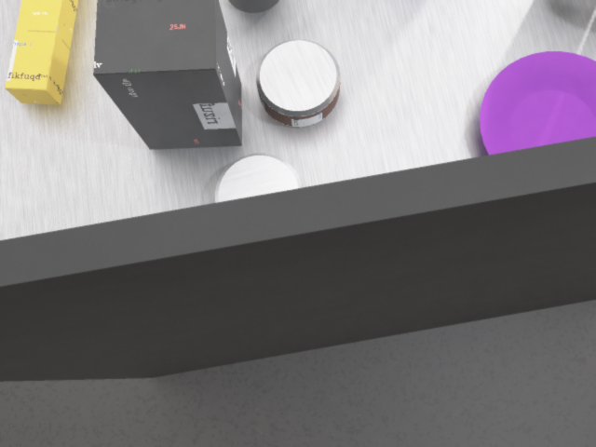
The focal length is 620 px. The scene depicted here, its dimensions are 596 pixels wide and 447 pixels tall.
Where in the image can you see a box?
[170,71]

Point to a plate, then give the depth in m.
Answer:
(539, 102), 0.635 m

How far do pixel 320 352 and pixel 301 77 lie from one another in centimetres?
94.0

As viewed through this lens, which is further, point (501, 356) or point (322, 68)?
point (501, 356)

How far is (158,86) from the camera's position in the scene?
50.3 cm

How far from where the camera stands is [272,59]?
24.56 inches

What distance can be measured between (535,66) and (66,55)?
492 mm

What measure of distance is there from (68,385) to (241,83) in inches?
41.81

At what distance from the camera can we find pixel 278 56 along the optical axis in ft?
2.048

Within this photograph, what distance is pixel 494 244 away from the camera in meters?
0.380

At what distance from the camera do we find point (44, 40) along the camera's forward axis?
63.6 centimetres

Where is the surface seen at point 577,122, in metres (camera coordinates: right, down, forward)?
(0.284, -0.103, 0.629)

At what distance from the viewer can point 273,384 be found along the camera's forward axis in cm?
143.0

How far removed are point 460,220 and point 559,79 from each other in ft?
1.380

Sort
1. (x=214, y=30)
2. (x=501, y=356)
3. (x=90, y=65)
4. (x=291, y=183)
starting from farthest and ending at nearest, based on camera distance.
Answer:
(x=501, y=356)
(x=90, y=65)
(x=291, y=183)
(x=214, y=30)

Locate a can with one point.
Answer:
[298,82]

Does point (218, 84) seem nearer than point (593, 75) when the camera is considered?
Yes

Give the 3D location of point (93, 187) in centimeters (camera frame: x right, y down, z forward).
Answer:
(-21.0, -3.7, 63.5)

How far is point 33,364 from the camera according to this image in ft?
2.040

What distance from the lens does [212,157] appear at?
638 millimetres
